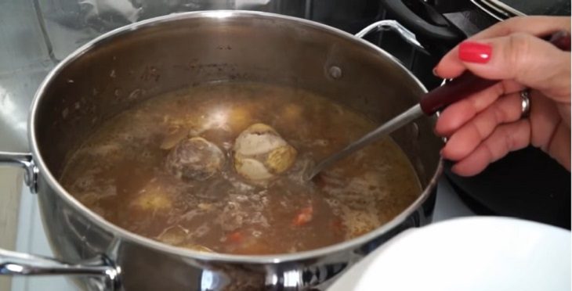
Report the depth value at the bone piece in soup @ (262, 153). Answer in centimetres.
70.1 cm

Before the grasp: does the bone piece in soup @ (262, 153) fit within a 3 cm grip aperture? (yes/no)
no

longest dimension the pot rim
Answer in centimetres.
23.1 cm

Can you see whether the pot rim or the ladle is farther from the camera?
the ladle

